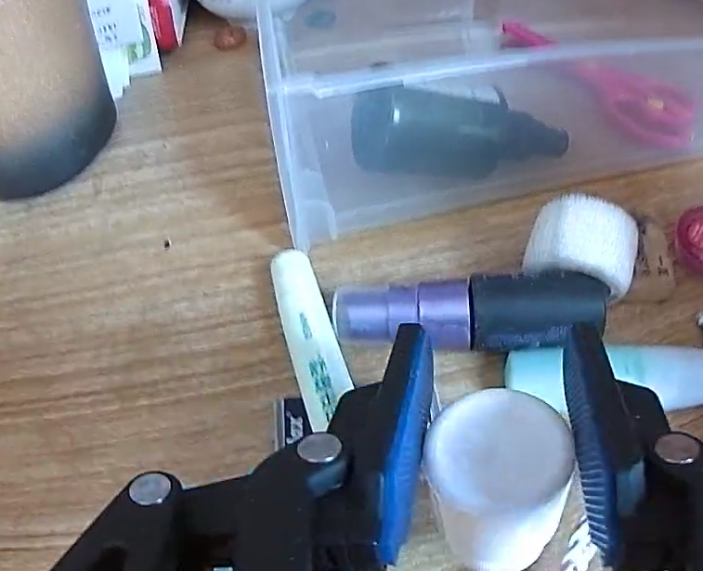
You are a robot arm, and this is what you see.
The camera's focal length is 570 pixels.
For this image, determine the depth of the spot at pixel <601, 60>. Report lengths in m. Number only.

0.178

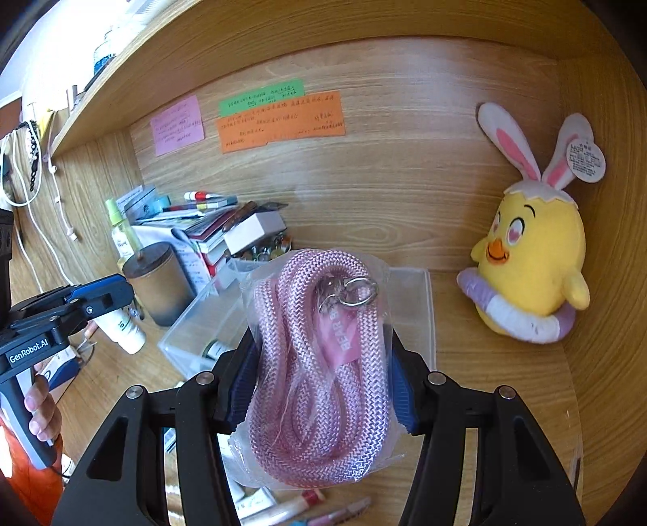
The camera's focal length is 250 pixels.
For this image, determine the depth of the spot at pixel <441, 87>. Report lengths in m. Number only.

0.220

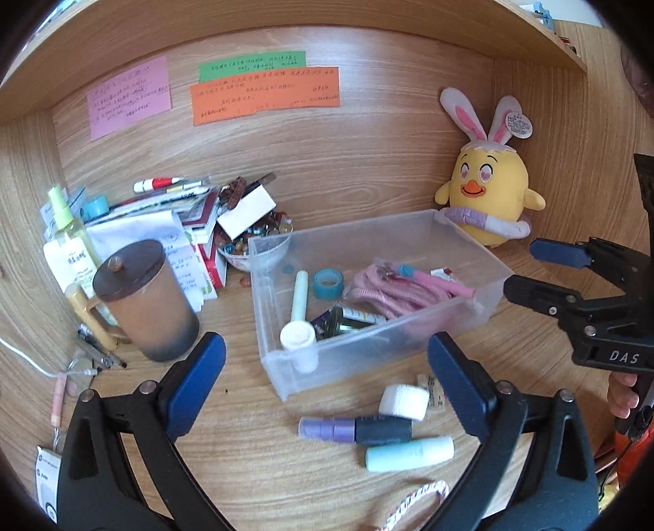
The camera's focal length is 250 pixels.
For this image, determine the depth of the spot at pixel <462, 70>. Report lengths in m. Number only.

0.299

